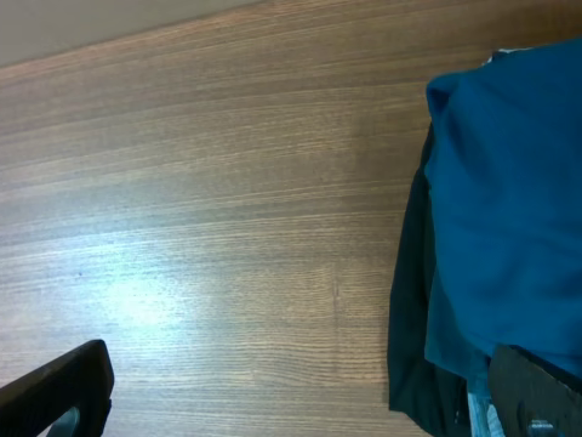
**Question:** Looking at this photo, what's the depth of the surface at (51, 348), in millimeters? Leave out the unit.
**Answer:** 403

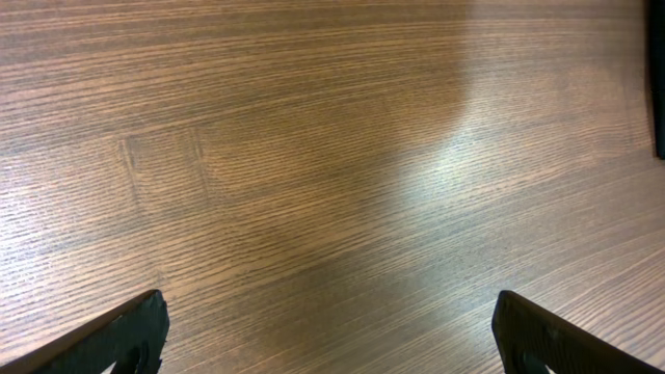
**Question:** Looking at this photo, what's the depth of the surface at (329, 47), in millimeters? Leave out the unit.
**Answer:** 231

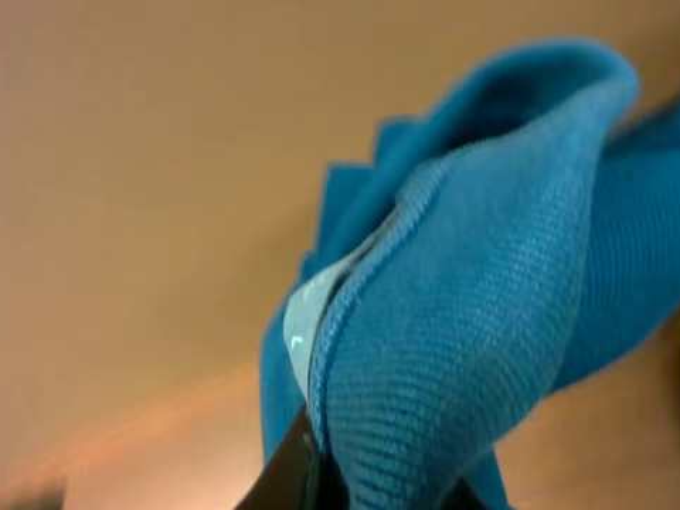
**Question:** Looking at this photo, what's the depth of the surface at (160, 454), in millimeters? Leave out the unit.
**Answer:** 562

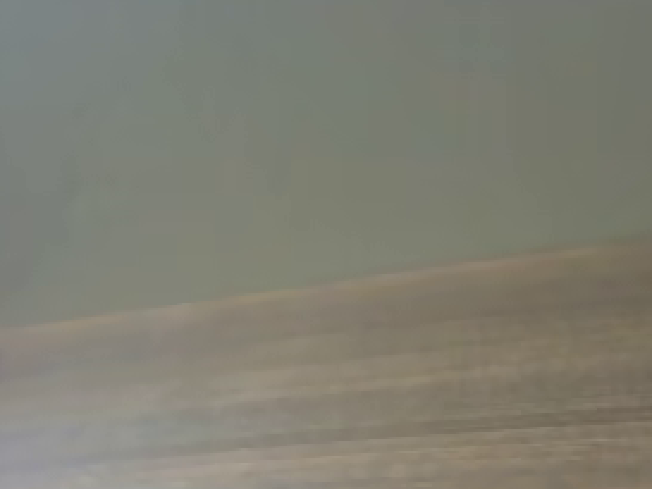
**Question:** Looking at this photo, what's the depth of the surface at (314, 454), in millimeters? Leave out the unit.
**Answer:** 451

